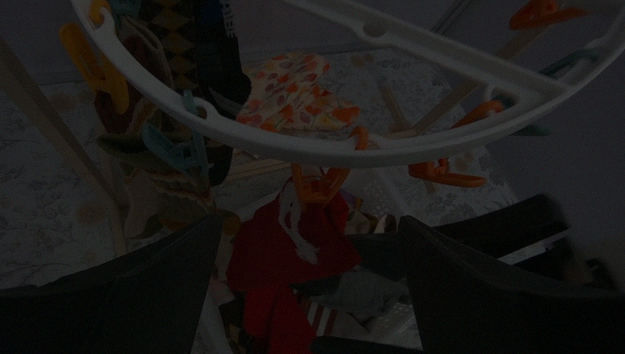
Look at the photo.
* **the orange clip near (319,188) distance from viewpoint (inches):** 7
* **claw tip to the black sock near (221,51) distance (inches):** 12
